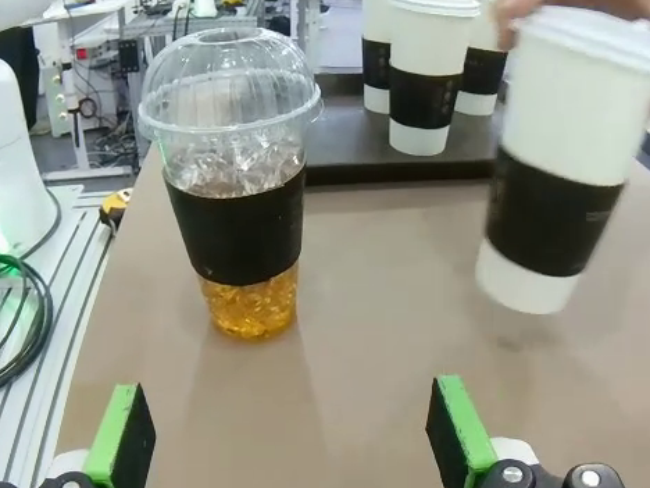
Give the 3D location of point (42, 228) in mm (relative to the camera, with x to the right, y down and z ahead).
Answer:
(-389, -20, 617)

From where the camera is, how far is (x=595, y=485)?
0.094m

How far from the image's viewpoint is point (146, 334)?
309 millimetres

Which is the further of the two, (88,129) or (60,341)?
(88,129)

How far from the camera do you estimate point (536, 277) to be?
260mm

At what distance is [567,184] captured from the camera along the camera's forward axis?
0.219m

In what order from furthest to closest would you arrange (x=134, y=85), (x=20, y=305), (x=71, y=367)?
1. (x=134, y=85)
2. (x=20, y=305)
3. (x=71, y=367)

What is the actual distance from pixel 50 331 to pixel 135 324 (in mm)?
256

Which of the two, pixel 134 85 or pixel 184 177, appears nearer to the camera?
pixel 184 177

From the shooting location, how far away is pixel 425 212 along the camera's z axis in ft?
1.433

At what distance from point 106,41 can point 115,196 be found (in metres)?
2.276

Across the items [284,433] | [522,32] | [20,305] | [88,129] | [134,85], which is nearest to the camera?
[522,32]

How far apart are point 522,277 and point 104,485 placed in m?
0.234

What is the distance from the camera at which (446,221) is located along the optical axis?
0.426 metres

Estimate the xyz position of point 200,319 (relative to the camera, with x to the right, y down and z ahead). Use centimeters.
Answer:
(-8.2, 4.9, 32.3)

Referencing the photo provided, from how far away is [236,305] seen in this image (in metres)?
0.286

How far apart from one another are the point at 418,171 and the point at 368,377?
246 mm

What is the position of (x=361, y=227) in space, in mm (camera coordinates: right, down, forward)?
(30, -14, 416)

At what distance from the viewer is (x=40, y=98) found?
2.931m

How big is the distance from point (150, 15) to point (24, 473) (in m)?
2.247

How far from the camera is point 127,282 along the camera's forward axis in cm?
35.0

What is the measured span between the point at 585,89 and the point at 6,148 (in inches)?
24.48

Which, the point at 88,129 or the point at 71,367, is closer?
the point at 71,367
